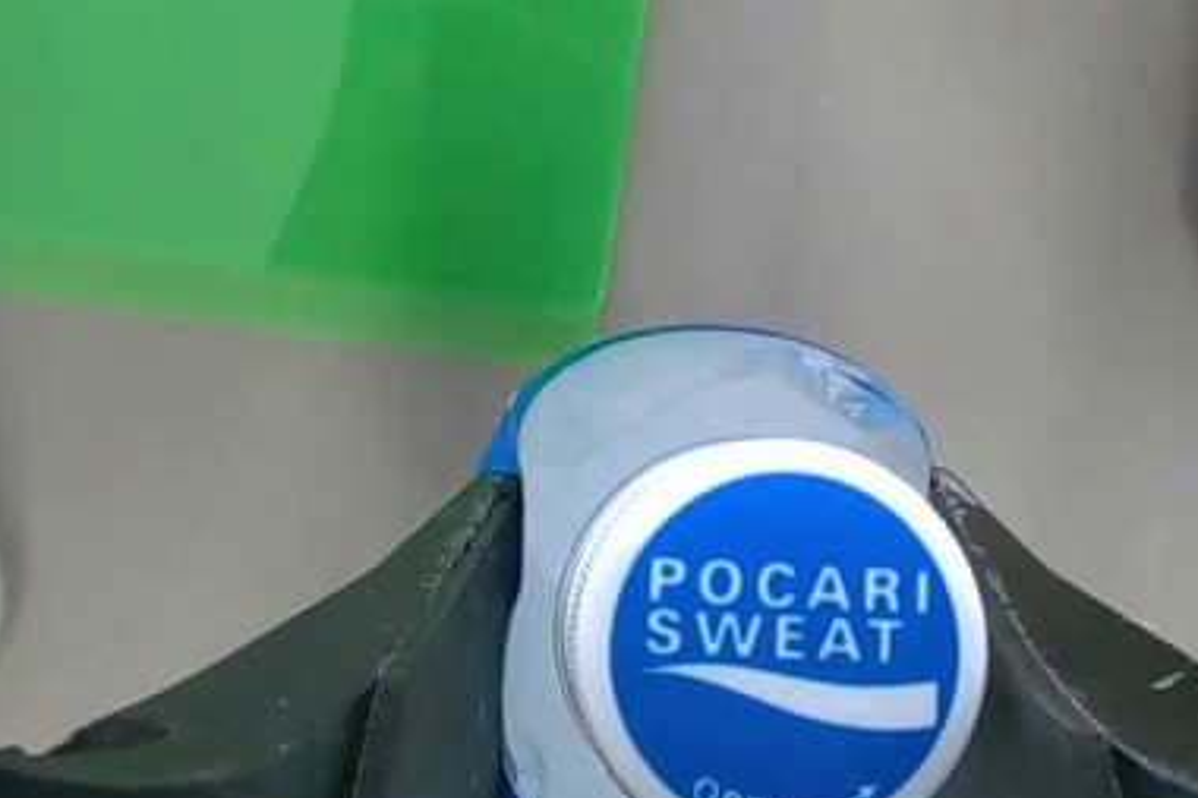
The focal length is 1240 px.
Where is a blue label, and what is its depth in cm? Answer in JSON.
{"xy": [780, 632], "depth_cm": 9.8}
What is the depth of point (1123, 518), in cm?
30.6
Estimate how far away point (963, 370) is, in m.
0.30
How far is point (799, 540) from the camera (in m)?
0.10
